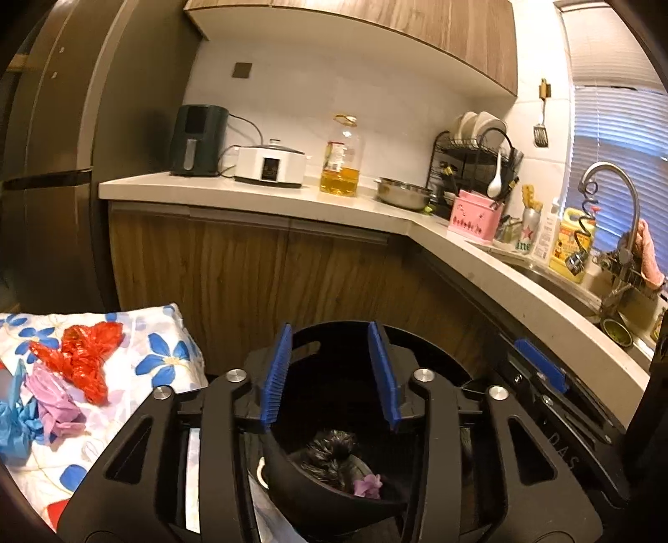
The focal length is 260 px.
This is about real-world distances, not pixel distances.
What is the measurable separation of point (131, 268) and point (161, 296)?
143 mm

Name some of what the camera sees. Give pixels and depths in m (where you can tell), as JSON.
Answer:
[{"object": "floral-cloth table", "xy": [166, 347], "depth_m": 0.285}, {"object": "red bag", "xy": [83, 355]}, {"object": "black plastic bag", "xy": [332, 452]}, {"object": "white counter", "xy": [292, 200], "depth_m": 0.643}, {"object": "purple bag", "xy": [56, 401]}, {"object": "blue bag", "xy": [17, 417]}]

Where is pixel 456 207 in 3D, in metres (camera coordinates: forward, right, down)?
(0.711, 0.391, -0.183)

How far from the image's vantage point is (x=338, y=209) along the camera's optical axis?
0.669 meters

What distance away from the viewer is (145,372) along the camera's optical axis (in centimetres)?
23.2

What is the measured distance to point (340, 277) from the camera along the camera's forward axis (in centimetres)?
76.5

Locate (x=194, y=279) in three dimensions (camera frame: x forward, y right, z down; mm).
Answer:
(694, -414, 41)

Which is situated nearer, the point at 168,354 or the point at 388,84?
the point at 168,354

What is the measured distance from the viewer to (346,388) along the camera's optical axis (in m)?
0.329

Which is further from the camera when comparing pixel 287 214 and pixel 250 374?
pixel 287 214

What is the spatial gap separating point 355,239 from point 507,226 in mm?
693

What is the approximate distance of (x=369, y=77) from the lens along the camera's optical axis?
100.2 centimetres

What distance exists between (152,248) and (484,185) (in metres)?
1.238

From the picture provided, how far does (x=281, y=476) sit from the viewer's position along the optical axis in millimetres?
145

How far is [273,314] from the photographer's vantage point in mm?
779

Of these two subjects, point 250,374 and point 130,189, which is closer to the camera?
point 250,374

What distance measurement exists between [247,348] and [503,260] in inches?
34.94

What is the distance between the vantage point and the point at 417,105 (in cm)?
108.4
